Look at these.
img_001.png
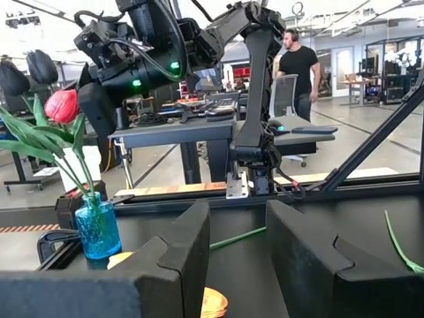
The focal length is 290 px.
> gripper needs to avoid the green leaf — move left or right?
Right
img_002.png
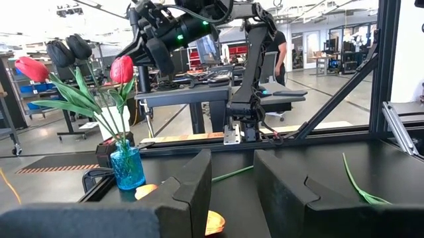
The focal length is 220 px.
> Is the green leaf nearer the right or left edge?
Left
